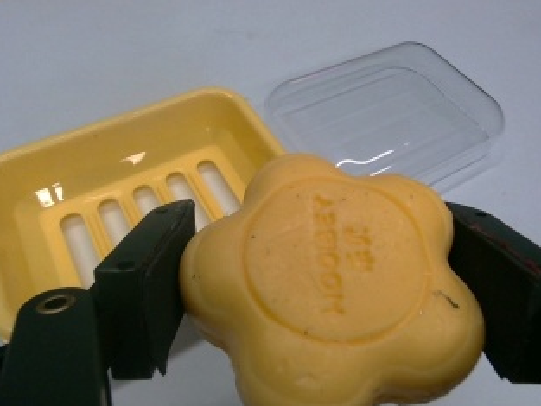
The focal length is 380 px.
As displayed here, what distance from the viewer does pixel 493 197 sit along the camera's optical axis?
211 mm

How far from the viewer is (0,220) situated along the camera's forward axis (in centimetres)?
15.6

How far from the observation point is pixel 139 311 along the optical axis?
0.215 ft

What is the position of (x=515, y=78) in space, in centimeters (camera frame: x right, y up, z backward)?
(18.2, 9.3, -27.3)

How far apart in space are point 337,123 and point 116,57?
15.7 centimetres

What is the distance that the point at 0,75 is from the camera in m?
0.240

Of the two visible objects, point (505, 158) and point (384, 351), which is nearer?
point (384, 351)

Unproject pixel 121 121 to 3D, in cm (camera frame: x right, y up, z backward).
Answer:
(-7.0, 3.8, -17.7)

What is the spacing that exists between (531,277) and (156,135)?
6.69 inches

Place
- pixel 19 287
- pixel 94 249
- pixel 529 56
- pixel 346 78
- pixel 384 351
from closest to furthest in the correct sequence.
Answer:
1. pixel 384 351
2. pixel 19 287
3. pixel 94 249
4. pixel 346 78
5. pixel 529 56

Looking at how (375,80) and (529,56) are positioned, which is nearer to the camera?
(375,80)

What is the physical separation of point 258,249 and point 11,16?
313mm

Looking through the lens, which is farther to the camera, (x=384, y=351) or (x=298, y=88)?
(x=298, y=88)

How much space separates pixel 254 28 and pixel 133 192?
0.170 m

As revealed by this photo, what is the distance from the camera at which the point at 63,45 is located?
26.0 centimetres

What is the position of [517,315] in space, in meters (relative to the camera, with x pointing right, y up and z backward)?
(0.045, -0.021, -0.067)

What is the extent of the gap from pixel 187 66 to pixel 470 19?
0.243m

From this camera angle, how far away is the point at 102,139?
0.580 feet

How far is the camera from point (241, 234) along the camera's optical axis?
2.81 inches

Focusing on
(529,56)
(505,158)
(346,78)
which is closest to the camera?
(505,158)

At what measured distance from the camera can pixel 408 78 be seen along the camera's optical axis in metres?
0.264

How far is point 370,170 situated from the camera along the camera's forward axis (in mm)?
216

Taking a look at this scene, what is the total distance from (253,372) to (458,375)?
0.115 ft
